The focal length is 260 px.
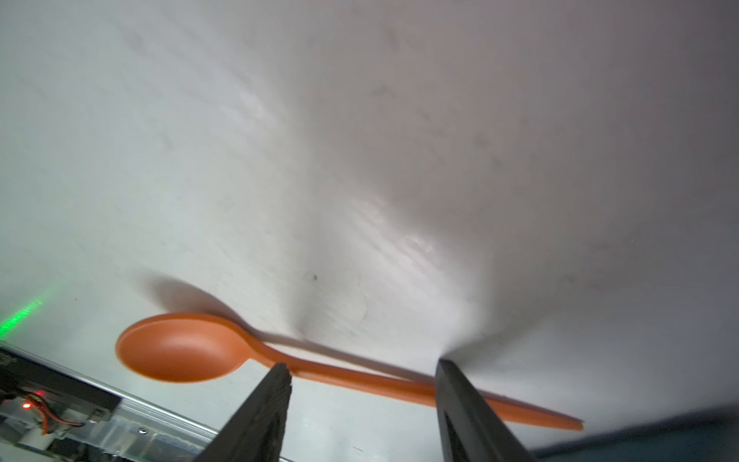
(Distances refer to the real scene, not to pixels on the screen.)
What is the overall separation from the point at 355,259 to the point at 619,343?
73 mm

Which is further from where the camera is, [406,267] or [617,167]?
[406,267]

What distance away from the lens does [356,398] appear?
4.76 inches

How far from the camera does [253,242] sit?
0.229 feet

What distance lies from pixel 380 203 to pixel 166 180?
0.050m

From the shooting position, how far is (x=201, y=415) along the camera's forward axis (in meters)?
0.209

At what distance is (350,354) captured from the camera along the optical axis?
99mm

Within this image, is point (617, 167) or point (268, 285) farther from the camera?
point (268, 285)

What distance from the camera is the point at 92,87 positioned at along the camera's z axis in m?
0.050

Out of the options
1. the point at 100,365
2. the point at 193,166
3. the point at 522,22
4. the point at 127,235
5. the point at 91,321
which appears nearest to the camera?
the point at 522,22

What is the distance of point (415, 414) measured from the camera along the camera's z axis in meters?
0.121

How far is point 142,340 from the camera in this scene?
0.096 meters

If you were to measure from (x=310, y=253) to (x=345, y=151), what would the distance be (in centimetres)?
3.0

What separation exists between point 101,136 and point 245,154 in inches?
1.30

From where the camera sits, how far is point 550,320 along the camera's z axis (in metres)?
0.067

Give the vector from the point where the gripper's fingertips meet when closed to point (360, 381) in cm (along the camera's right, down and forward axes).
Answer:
(-0.2, 0.6, 0.7)

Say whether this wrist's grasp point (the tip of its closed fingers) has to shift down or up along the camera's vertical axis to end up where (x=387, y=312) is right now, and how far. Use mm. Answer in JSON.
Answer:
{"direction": "up", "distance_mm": 26}

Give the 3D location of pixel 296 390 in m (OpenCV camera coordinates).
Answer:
(-0.035, 0.077, 0.131)

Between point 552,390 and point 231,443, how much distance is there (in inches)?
3.90

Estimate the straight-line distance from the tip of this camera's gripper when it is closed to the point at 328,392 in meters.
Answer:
0.040

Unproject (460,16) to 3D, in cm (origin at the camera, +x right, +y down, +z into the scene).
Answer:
(1.3, -2.7, 3.5)

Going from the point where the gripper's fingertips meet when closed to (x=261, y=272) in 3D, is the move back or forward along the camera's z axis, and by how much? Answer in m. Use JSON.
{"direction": "back", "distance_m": 0.018}

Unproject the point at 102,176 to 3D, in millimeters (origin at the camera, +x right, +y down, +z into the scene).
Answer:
(-65, -12, 63)

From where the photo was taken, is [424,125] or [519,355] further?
[519,355]

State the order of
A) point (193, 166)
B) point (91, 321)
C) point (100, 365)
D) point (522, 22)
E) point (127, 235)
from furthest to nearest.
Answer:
point (100, 365), point (91, 321), point (127, 235), point (193, 166), point (522, 22)

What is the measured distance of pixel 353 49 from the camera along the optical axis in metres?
0.039

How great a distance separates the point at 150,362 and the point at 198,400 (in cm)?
10.9
